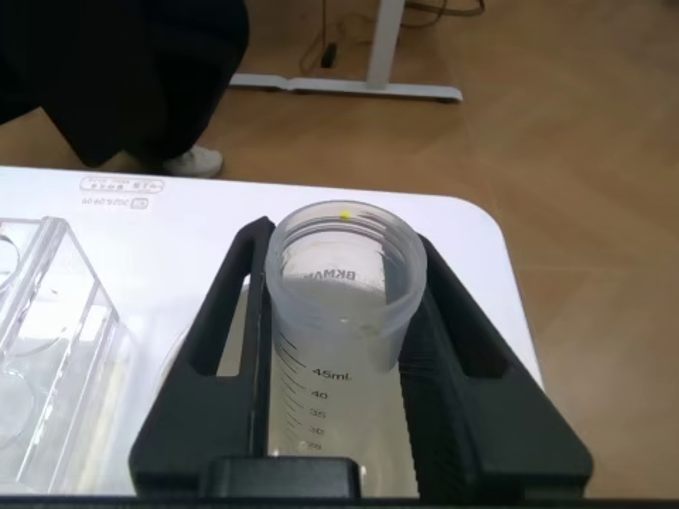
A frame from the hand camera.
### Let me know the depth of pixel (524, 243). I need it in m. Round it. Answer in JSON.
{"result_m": 1.22}

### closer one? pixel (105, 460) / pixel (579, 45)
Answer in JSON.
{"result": "pixel (105, 460)"}

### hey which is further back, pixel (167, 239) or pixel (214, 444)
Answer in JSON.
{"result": "pixel (167, 239)"}

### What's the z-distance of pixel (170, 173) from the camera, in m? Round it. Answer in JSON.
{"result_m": 1.18}

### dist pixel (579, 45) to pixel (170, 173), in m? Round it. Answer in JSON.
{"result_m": 1.64}

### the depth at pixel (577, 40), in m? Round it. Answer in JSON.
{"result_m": 1.89}

